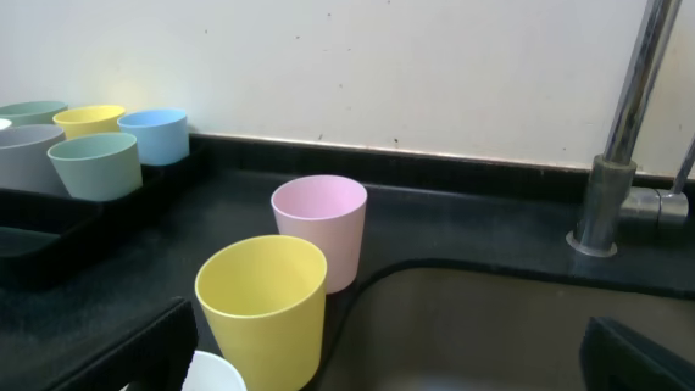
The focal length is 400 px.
Is the tap on the left or right of the gripper as seen in the photo? Answer in a sentence. -> Relative to the end effector, the tap falls on the right.
How much more forward travel do the fingers need to be level with the black tray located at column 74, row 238? Answer in a sentence. -> In the gripper's forward direction, the gap from the tips to the black tray measures 21.3 centimeters.
Which way should the end effector shift to line up with the yellow cup located at column 261, row 278, left or right? Answer in a sentence. -> Measured against the claw, the yellow cup located at column 261, row 278 lies left.
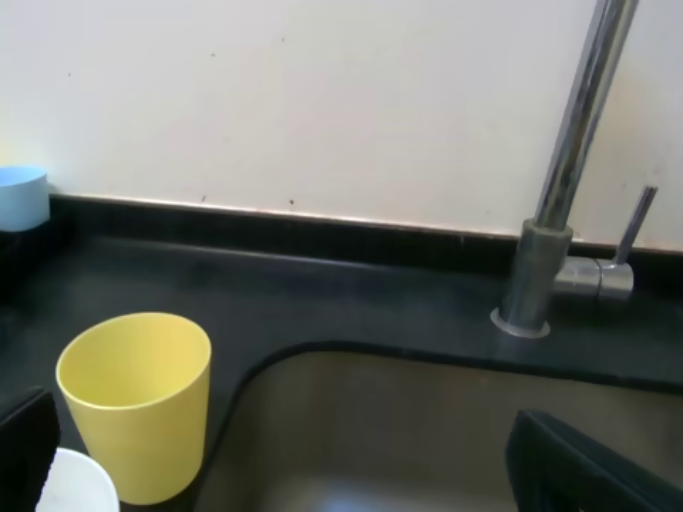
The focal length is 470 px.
Is the tap on the left or right of the gripper as seen in the photo? Answer in a sentence. -> Relative to the end effector, the tap falls on the right.
How much more forward travel do the fingers need to be level with the yellow cup located at column 134, row 363? Answer in a sentence. -> In the gripper's forward direction, the gap from the tips to the yellow cup located at column 134, row 363 measures 14.1 centimeters.
Which way should the end effector shift to line up with the yellow cup located at column 134, row 363, left or right? Answer in a sentence. -> Measured against the claw, the yellow cup located at column 134, row 363 lies left.
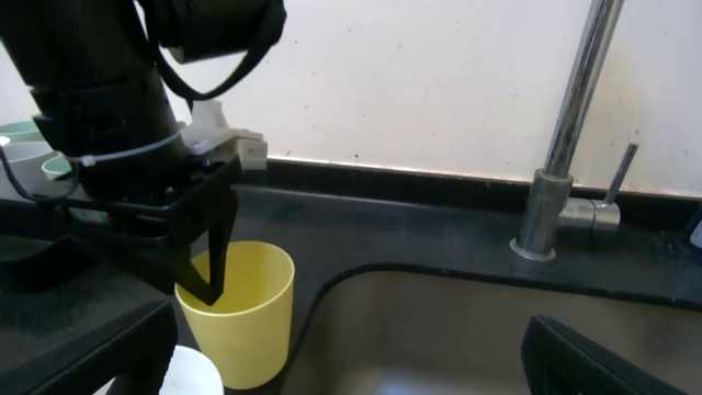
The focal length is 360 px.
Is the yellow cup on the left or right of the gripper as seen in the photo? Answer in a sentence. -> Relative to the end effector, the yellow cup falls on the left.
How much more forward travel do the fingers need to be level with the yellow cup? Answer in a sentence. -> In the gripper's forward direction, the gap from the tips to the yellow cup measures 8.3 centimeters.
Which way should the end effector shift to line up with the tap, left or right? Tell me briefly. -> Measured against the claw, the tap lies right.
